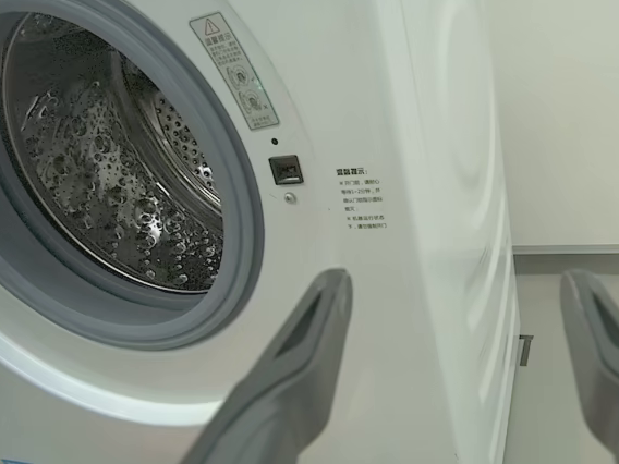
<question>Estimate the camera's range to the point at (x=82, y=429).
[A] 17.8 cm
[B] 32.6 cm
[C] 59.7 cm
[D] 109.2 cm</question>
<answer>[C]</answer>
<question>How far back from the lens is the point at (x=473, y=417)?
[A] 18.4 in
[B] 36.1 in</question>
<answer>[A]</answer>
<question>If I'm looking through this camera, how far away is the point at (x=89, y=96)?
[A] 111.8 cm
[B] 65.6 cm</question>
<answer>[B]</answer>
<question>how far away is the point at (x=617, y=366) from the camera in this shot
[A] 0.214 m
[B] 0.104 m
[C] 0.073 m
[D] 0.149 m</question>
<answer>[C]</answer>
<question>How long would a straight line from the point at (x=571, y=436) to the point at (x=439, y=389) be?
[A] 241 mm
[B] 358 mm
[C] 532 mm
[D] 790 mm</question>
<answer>[B]</answer>
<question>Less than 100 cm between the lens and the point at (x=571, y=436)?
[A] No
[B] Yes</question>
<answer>[B]</answer>
